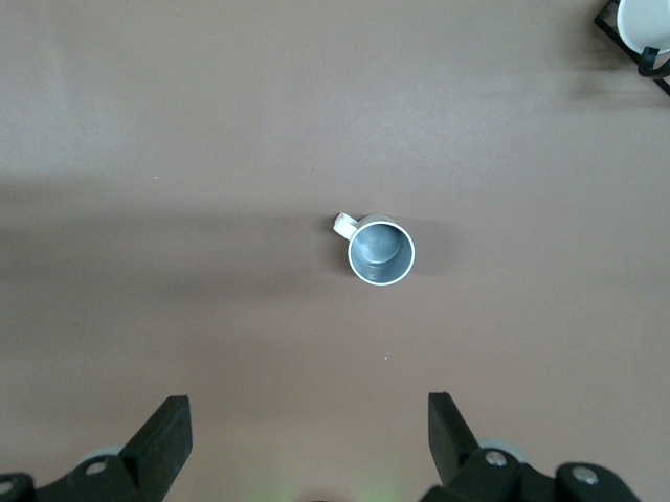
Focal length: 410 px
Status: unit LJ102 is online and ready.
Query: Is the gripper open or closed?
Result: The gripper is open.
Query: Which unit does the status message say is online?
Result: The unit that is online is LJ102.
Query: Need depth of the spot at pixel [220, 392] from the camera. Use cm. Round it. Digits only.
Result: 66
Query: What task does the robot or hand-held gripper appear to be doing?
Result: Probably picking up a mug
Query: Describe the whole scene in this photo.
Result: A small mug with a pale outside and a grey-blue inside sits near the middle of a plain beige-grey surface. Two black gripper fingers reach in from the bottom edge, and part of a white round object with a black frame shows in the top right corner.
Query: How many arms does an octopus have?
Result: An octopus has eight arms.
